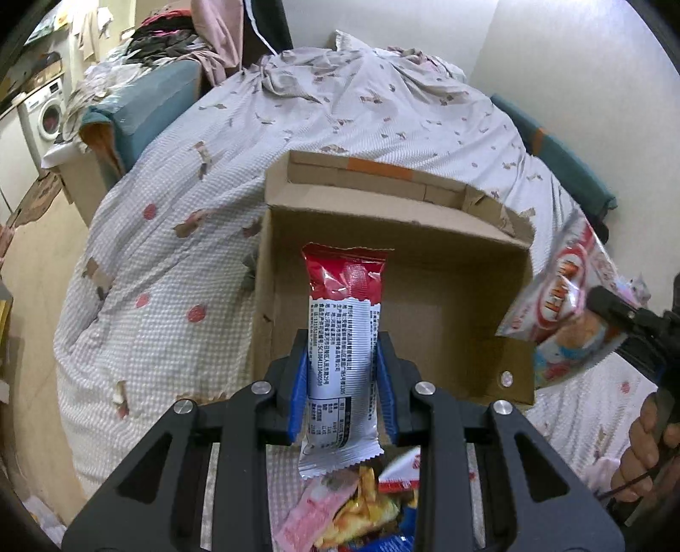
| depth at the surface at (x=393, y=128) | 0.658 m. |
| depth at the surface at (x=522, y=249) | 0.241 m. |
| depth at the box at (x=439, y=318) | 0.306 m. |
| depth at the surface at (x=398, y=70) | 0.903 m. |
| depth at the surface at (x=176, y=297) | 0.279 m. |
| depth at the surface at (x=481, y=375) | 0.289 m. |
